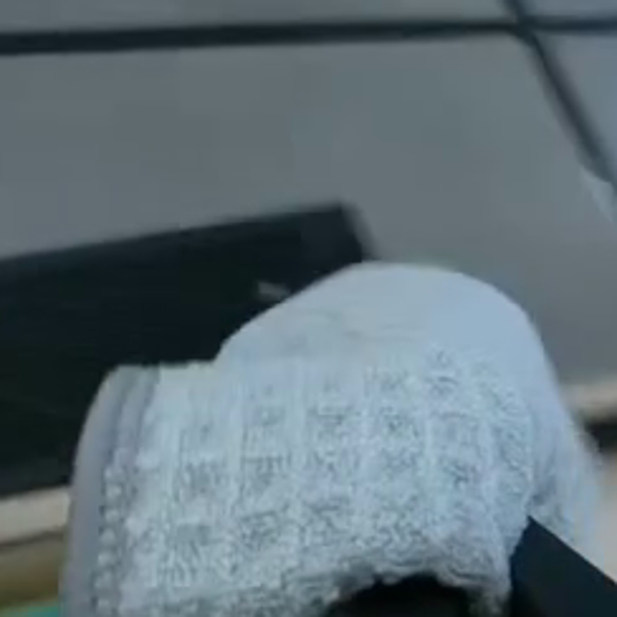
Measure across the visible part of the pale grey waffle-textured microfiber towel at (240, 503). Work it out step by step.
Actual size ~ 4.7 cm
Edges: (77, 462), (508, 573)
Size in the image = sqrt((508 - 77)**2 + (573 - 462)**2) = 445 px
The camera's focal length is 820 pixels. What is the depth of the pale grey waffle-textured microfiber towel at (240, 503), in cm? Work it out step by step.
Depth = focal length * actual size / size in the image = 820 * 4.7 / 445 = 8.7 cm
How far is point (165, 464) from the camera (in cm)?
8.7
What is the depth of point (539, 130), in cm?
190.7
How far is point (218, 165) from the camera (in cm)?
163.0
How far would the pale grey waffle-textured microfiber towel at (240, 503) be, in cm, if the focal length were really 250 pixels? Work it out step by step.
Depth = focal length * actual size / size in the image = 250 * 4.7 / 445 = 2.6 cm
